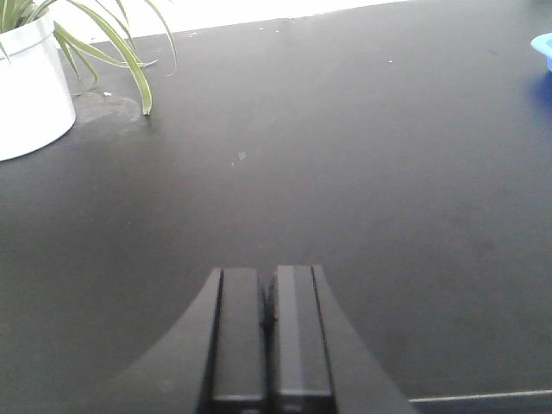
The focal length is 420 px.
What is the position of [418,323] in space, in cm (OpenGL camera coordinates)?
(8.7, -7.7, -25.0)

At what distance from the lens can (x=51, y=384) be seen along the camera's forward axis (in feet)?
0.817

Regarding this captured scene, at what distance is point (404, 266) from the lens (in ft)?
0.936

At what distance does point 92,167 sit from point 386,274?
1.056ft

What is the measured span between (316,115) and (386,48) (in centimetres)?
21.5

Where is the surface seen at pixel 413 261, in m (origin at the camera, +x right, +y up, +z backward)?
(0.097, -0.048, -0.288)

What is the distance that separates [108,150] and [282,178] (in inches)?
8.45

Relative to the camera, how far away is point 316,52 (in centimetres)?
64.3

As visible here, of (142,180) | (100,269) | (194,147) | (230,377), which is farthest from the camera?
(194,147)

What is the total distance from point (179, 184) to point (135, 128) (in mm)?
152

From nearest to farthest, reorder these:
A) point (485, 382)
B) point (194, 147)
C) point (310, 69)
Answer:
point (485, 382)
point (194, 147)
point (310, 69)

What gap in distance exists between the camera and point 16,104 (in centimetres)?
46.9

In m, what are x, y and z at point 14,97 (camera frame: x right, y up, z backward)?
(-0.278, 0.101, -0.463)

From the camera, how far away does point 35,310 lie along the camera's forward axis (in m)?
0.297

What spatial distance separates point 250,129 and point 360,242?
212mm

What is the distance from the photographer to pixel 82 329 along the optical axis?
0.279 meters

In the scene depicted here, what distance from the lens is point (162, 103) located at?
1.858ft

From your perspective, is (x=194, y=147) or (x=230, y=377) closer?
(x=230, y=377)

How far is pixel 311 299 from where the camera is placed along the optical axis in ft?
0.333

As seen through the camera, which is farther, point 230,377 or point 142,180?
point 142,180

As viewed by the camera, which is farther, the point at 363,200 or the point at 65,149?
the point at 65,149

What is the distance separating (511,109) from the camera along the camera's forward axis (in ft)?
1.414

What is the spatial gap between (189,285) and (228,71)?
0.410 meters
